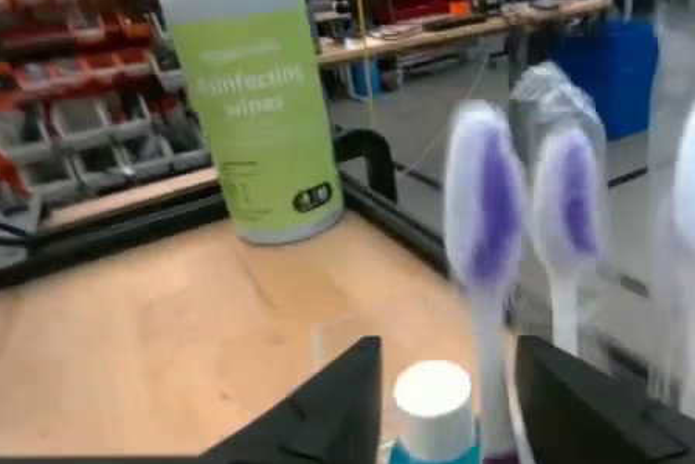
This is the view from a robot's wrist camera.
<question>I'm trying to aim at the bottle at 433,463 — tell me the sideways and up/down shift. In inches, please.</question>
<answer>0.0 left, 1.9 down</answer>
<question>If the hand keeps moving straight where it points, how far until the fingertips are level with the bottle at 433,463? In inches, please. Digits only.</question>
<answer>0.8</answer>
